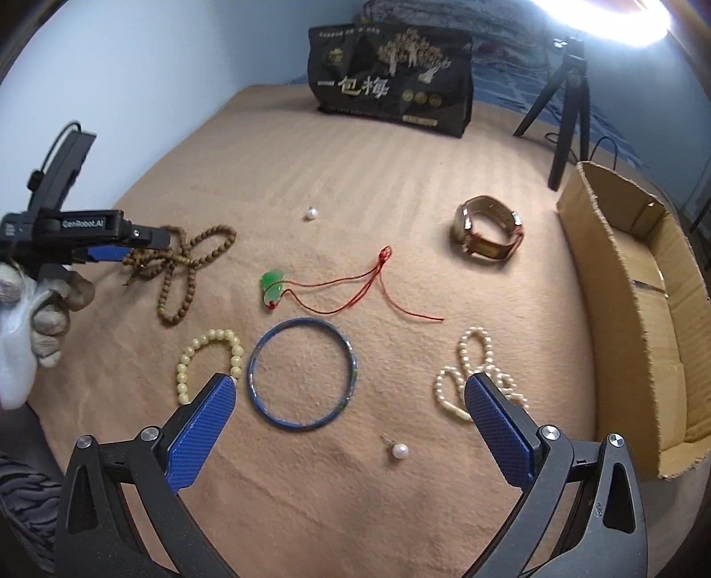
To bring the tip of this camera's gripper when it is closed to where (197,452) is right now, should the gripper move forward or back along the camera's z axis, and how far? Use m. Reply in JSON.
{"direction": "back", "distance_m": 0.061}

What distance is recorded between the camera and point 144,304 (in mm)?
202

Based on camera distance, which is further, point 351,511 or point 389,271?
point 389,271

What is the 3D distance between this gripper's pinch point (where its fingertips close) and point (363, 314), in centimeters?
5.4

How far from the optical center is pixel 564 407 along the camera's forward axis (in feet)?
0.413

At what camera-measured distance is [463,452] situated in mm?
126

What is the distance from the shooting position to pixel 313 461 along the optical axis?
0.438 feet

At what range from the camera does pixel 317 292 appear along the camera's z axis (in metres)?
0.189

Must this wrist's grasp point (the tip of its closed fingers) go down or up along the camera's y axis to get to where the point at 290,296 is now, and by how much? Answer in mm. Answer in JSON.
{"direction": "up", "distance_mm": 36}

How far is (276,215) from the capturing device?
0.235m

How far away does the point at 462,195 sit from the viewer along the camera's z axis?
22.9 cm

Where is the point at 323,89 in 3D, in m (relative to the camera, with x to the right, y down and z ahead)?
(-0.039, -0.308, 0.323)

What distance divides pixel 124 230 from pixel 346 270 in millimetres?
171

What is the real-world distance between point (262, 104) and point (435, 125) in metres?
0.339

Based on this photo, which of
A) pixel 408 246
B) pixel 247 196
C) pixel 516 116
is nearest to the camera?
pixel 408 246

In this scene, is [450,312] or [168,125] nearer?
[450,312]

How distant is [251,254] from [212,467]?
0.541 ft

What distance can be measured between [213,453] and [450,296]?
18.9 cm

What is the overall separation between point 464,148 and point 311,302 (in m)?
0.264

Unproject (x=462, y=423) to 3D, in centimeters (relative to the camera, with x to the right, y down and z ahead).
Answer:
(6.4, 7.3, 13.5)

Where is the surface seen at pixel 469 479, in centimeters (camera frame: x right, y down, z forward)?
(6.7, 10.3, 11.7)

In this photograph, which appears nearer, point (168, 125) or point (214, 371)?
point (214, 371)

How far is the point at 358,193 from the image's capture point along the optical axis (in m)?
0.240

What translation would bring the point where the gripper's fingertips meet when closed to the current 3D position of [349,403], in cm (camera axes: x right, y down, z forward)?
(-0.1, 2.5, 2.0)

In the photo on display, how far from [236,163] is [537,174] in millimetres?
375

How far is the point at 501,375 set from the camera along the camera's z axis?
144mm

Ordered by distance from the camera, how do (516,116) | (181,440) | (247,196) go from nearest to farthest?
(181,440), (247,196), (516,116)
